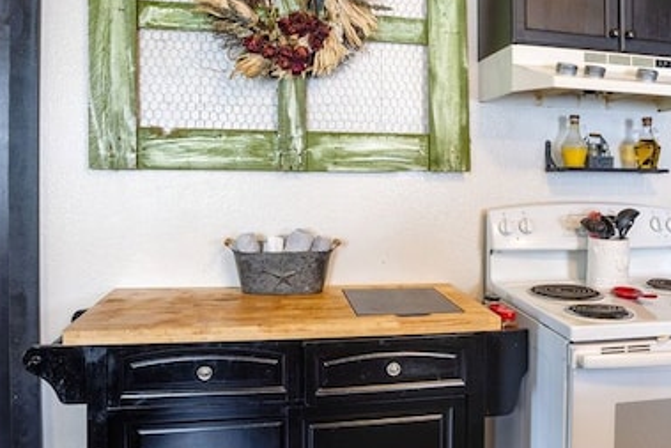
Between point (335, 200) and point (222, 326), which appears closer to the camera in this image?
point (222, 326)

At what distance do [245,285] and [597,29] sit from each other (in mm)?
1483

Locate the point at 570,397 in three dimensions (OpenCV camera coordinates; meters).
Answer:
(0.65, 0.48, 1.60)

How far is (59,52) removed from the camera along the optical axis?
6.81 ft

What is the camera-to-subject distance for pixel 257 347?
1628 mm

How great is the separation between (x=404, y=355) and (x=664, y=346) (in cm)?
73

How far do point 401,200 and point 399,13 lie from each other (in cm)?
69

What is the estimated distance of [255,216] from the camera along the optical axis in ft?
7.12

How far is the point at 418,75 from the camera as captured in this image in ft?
7.15

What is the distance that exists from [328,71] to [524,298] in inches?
40.5

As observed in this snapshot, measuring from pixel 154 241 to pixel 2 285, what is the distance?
51cm

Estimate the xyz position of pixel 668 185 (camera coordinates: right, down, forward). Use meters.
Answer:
(1.40, -0.16, 2.36)

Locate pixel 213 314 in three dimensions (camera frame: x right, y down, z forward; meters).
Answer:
(-0.34, 0.25, 1.74)

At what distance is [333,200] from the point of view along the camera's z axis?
2.19 metres

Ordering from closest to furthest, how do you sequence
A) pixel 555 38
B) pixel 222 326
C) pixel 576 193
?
pixel 222 326
pixel 555 38
pixel 576 193

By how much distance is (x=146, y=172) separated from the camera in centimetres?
213

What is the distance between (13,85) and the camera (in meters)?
2.06

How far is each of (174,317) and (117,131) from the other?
72 cm

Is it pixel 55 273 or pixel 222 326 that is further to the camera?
pixel 55 273

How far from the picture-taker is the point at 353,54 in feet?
7.00

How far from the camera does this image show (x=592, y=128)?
90.5 inches

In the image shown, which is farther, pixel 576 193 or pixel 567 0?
pixel 576 193

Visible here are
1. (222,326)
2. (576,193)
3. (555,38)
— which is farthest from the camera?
(576,193)
